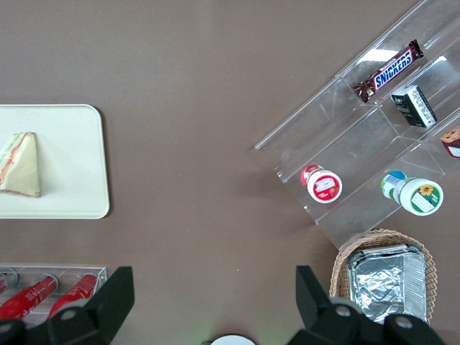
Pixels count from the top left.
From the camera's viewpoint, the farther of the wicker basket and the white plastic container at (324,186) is the wicker basket.
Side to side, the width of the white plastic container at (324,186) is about 1.8 inches.
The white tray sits 25.0 inches from the camera.
